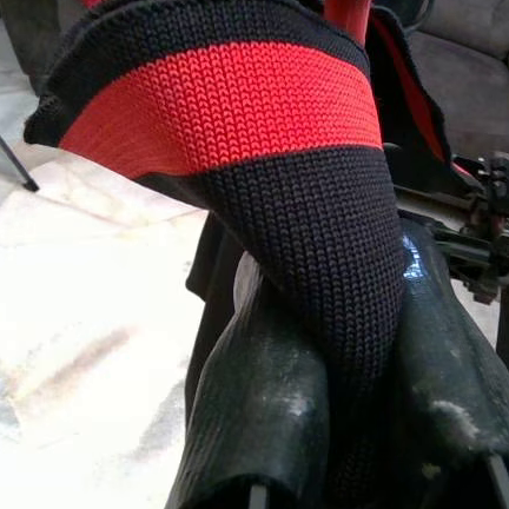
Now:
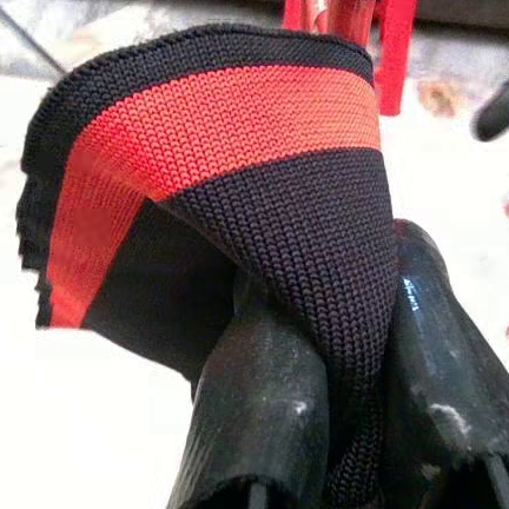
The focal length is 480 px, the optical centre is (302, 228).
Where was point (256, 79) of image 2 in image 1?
moved
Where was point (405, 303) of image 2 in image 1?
on the gripper
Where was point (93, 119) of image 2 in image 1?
moved
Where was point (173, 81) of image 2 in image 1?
moved
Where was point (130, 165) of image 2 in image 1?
moved
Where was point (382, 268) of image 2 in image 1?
on the gripper
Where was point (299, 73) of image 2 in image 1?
moved
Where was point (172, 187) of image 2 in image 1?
moved
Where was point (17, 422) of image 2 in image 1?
out of view
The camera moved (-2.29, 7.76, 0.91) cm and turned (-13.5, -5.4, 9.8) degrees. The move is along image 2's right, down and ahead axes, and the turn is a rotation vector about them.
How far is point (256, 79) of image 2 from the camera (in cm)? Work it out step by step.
Match in image 1: it moved, so can't triangulate
Estimated depth ≈ 6.7 cm
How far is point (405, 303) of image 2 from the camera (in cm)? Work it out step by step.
Match in image 1: it moves with the camera, so can't triangulate
Estimated depth ≈ 6.6 cm
